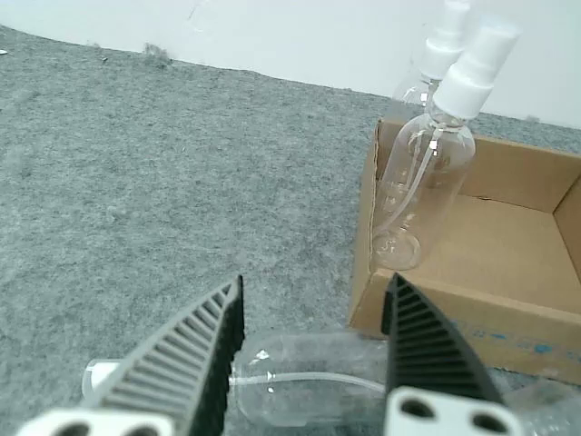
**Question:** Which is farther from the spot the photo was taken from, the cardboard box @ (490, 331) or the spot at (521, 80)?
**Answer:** the spot at (521, 80)

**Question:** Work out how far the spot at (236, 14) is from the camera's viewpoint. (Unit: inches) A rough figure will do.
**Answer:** 17 inches

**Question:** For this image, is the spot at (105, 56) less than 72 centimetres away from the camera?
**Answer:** yep

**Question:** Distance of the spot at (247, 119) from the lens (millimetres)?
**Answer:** 388 millimetres

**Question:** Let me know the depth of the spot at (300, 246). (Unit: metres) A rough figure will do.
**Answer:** 0.28 metres

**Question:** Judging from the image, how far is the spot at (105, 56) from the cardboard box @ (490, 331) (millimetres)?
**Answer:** 452 millimetres

